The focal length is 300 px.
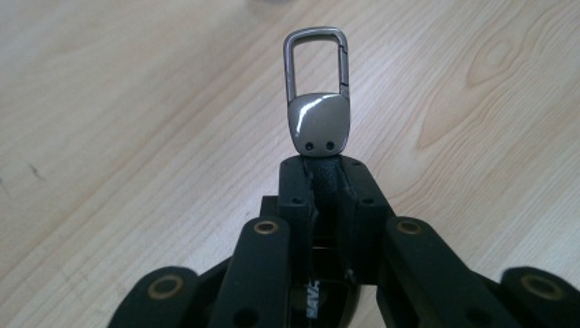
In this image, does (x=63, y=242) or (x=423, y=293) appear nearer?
(x=423, y=293)

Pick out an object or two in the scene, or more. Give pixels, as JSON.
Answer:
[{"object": "keyring", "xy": [318, 96]}]

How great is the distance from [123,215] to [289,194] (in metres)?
0.143

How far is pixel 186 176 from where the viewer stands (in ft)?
0.613

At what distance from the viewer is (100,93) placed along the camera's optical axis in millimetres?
205

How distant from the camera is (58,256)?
18.0 cm

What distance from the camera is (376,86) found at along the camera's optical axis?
0.195 m

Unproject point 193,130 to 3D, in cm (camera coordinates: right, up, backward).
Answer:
(-6.2, 2.2, -19.4)

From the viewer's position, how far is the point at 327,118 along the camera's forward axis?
0.114 meters

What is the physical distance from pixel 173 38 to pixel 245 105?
77 millimetres

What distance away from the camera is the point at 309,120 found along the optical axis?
11.5cm

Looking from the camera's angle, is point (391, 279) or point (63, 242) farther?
point (63, 242)

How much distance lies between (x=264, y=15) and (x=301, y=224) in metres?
0.182

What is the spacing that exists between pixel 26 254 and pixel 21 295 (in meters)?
0.023

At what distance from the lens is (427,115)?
0.616ft

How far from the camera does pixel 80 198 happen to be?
187 millimetres

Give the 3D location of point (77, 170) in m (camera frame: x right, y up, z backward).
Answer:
(-0.138, -0.004, -0.192)

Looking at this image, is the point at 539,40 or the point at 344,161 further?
the point at 539,40
